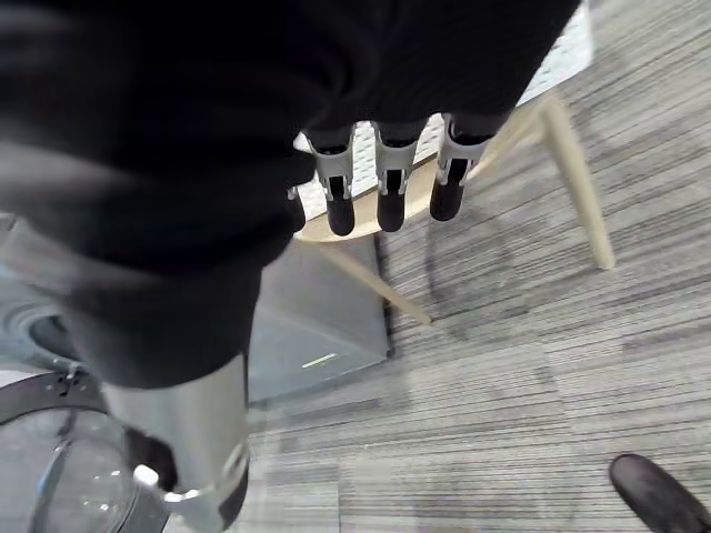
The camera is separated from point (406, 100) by 8.8 centimeters.
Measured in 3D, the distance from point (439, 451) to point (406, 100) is 93.6 centimeters.
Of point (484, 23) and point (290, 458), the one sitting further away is point (290, 458).
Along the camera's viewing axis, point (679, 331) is 65.9 centimeters out.
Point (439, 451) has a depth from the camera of 86.9 centimeters.
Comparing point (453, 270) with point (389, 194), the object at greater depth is point (453, 270).
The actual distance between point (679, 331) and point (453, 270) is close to 48.4 centimeters.
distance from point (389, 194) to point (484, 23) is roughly 10.9 centimeters
